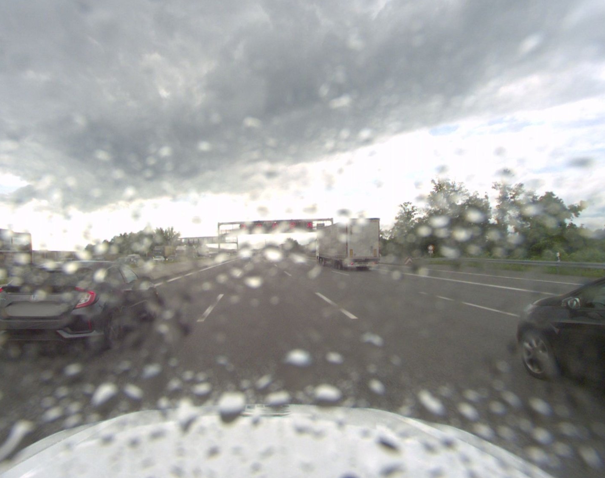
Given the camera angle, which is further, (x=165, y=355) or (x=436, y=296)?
(x=436, y=296)

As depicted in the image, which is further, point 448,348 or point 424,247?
point 424,247

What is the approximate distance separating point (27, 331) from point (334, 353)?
4.09 meters

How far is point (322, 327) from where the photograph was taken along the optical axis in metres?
8.30

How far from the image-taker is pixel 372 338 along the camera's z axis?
7.41 metres

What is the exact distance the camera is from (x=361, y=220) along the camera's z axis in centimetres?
3103

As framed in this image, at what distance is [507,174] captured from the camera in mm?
57801

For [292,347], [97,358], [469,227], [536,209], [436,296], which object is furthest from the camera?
[469,227]

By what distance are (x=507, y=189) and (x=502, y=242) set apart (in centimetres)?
678

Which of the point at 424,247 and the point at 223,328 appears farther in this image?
the point at 424,247

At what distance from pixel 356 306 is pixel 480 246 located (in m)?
51.7

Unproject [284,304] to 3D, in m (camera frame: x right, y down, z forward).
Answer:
(-0.59, 1.89, 12.00)

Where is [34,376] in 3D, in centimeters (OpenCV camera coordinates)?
(-287, 146, 403)

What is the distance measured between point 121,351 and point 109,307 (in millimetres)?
715

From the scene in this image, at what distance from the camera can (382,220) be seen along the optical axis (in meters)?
31.0

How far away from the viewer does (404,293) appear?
1539 cm

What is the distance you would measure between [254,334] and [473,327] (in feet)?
13.8

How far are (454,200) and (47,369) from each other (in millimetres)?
71092

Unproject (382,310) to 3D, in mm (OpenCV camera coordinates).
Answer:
(1944, 1819, 10817)

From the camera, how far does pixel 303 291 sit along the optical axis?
16104 mm

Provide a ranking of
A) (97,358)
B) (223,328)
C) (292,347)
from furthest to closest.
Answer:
(223,328) → (292,347) → (97,358)

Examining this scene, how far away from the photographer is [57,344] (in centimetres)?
424

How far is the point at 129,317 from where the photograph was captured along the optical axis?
7.15m
